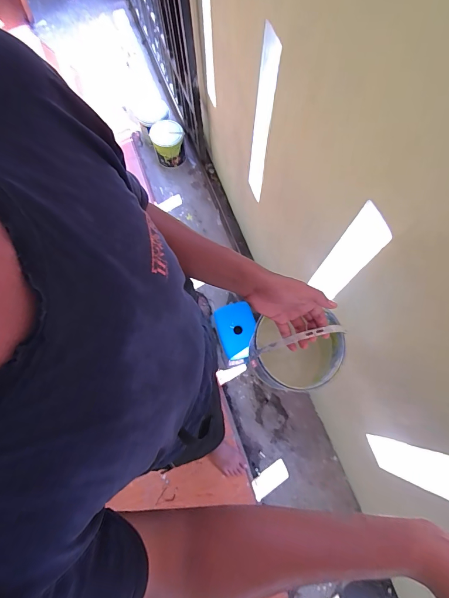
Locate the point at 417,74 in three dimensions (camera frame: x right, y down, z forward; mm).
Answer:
(391, -453, 625)

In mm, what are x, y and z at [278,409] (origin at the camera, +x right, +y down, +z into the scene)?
(251, 503, 1499)

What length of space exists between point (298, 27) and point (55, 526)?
3.254ft

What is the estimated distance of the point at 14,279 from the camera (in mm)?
194

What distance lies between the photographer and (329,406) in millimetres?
1400

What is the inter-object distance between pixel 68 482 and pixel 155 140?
5.636ft

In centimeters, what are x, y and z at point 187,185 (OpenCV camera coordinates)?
(-19.7, -62.8, 180.4)

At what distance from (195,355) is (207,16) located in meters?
1.068

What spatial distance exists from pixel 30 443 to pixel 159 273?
159mm

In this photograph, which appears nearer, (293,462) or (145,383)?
(145,383)

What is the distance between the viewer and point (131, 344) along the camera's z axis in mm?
262

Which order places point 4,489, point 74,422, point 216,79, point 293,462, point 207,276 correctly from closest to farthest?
1. point 4,489
2. point 74,422
3. point 207,276
4. point 216,79
5. point 293,462

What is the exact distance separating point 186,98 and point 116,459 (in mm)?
1617

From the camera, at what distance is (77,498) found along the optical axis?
0.224 m

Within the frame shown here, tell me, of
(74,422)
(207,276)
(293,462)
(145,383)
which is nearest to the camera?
(74,422)

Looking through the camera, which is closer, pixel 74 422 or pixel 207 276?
pixel 74 422

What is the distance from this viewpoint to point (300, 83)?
86.0cm

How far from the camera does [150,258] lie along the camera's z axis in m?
0.295

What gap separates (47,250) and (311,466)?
4.855 ft

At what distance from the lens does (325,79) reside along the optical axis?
2.617 ft

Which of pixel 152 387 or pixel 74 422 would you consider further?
pixel 152 387

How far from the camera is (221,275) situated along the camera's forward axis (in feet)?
1.639

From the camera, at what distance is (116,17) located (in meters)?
1.870
